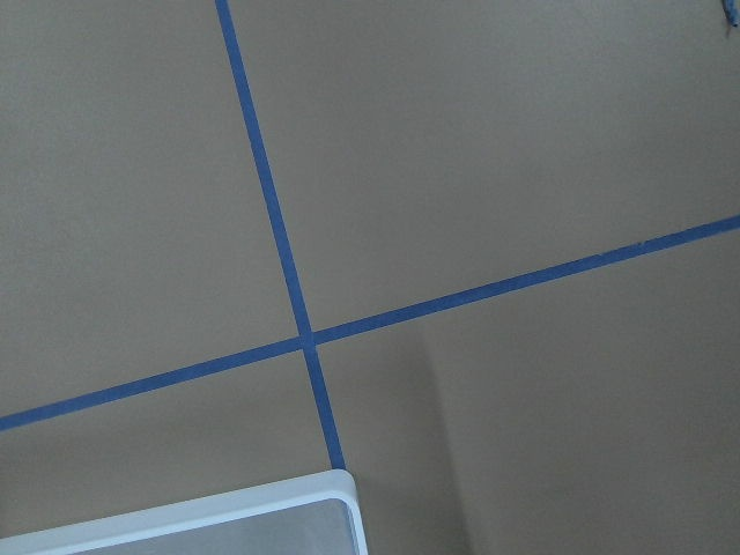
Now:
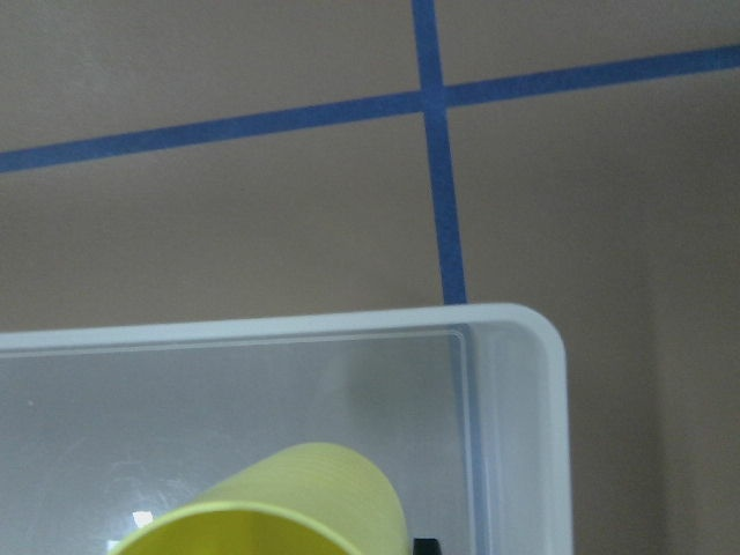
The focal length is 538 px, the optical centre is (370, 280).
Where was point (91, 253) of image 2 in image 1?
[109, 463]
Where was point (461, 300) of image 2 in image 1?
[340, 459]
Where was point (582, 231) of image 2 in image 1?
[402, 407]
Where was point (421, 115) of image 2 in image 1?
[301, 351]
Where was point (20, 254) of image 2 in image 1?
[62, 470]
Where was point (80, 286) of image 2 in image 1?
[104, 484]
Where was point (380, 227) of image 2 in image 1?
[287, 420]
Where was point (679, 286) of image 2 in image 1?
[461, 431]
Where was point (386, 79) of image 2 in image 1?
[279, 332]
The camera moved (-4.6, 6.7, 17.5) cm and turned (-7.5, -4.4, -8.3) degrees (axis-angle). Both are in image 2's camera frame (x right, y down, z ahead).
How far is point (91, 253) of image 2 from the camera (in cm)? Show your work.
Same point in image 1: (109, 463)
Lens distortion: small
With the camera's turn undone = (109, 463) rotated by (7.5, 4.4, 8.3) degrees = (148, 349)
Shift in y = 349 - 253 = 96 px
Pixels from centre = 349 - 280 = 69 px
Depth = (focal length * move down - pixels from centre * move ahead) / shift = (538 * 6.7 - 69 * 17.5) / 96 = (3604.6 - 1207.5) / 96 = 2397.1 / 96 = 25.0 cm
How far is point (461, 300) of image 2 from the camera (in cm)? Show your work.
Same point in image 1: (340, 459)
Lens distortion: small
With the camera's turn undone = (340, 459) rotated by (7.5, 4.4, 8.3) degrees = (362, 380)
Shift in x = 362 - 461 = -99 px
Pixels from centre = 362 - 370 = -8 px
Depth = (focal length * move right - pixels from centre * move ahead) / shift = (538 * (-4.6) - (-8) * 17.5) / (-99) = (-2474.8 - (-140)) / (-99) = -2334.8 / (-99) = 23.6 cm
